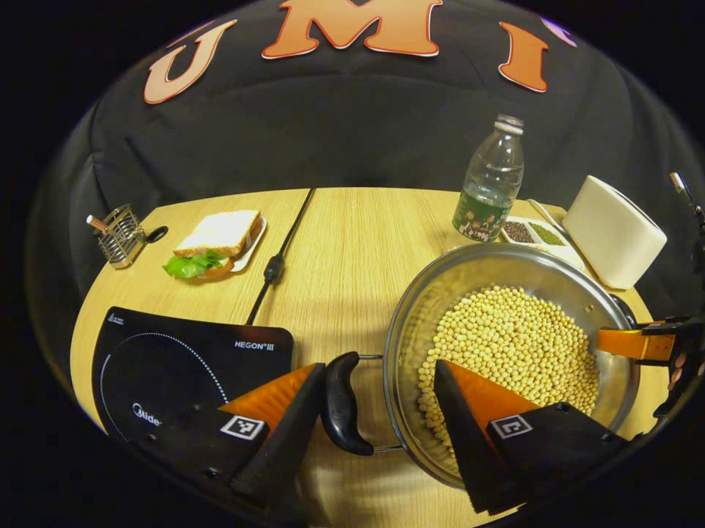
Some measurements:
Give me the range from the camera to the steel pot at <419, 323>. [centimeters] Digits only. 18.8
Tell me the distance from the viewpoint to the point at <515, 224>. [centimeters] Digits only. 35.2
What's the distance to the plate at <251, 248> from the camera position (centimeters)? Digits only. 31.2
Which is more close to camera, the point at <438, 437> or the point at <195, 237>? point at <438, 437>
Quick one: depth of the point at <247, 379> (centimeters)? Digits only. 14.2
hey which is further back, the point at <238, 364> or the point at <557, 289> point at <557, 289>
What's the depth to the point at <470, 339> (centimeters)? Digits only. 19.1
